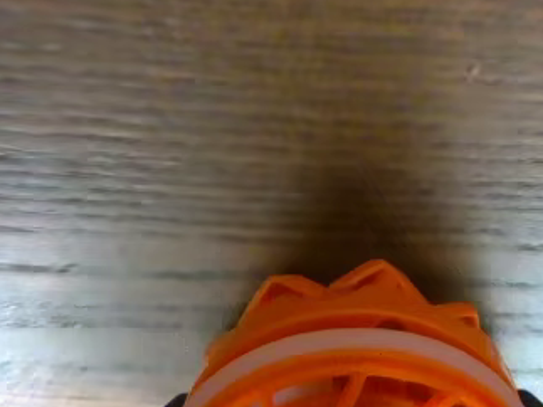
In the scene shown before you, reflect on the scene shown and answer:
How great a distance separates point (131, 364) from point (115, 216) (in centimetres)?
3.0

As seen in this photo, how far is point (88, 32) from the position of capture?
0.08 meters

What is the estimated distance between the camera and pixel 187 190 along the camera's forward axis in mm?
89

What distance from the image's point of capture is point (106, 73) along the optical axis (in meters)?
0.08

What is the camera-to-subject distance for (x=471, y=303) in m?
0.09

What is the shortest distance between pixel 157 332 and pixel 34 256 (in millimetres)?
24

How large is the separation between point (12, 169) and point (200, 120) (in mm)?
31

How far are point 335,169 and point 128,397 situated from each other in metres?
0.06

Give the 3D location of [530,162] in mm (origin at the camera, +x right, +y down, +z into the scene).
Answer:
(40, -6, 79)

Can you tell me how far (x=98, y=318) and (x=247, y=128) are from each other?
4.5cm

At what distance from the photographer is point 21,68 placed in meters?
0.09

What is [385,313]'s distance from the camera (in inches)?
2.91

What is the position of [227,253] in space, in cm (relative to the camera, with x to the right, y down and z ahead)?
(-0.7, 0.8, 9.3)

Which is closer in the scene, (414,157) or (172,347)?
(414,157)

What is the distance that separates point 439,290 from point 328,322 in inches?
1.01

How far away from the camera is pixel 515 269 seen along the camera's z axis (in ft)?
0.28

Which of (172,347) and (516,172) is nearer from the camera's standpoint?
(516,172)

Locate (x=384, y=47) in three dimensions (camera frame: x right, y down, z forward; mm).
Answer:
(16, -22, 76)

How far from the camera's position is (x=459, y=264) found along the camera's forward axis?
0.09 metres

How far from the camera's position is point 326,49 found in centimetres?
7.8
